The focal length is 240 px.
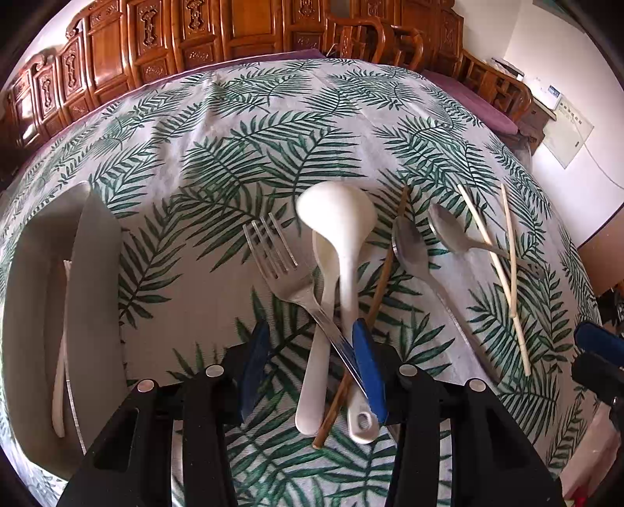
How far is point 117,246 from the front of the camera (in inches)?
5.69

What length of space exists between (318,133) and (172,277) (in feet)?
0.642

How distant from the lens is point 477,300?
0.487 feet

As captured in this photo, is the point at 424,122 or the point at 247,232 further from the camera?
the point at 424,122

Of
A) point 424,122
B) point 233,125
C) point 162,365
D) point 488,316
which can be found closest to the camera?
point 162,365

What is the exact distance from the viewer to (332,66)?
0.353 meters

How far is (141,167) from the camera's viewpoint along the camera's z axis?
0.631 feet

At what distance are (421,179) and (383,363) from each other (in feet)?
0.612

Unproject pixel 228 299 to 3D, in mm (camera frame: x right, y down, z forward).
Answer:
(-50, 21, 139)

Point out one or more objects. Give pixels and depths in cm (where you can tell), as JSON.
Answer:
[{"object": "metal fork", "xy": [281, 269], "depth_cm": 15.0}, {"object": "brown chopstick", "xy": [382, 281], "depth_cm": 15.0}, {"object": "big white spoon", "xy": [339, 222], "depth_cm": 14.0}, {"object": "grey tray", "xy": [98, 273]}, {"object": "white utensil", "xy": [59, 371]}]

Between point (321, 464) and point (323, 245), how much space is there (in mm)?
134

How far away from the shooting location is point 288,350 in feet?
0.420

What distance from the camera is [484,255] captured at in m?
0.169

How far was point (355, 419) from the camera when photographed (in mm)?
106

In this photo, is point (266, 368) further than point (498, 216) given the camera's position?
No

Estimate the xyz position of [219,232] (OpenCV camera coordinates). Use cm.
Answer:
(-6.5, -2.4, 16.1)

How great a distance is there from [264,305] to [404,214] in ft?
0.420

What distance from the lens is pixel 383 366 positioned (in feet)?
0.267
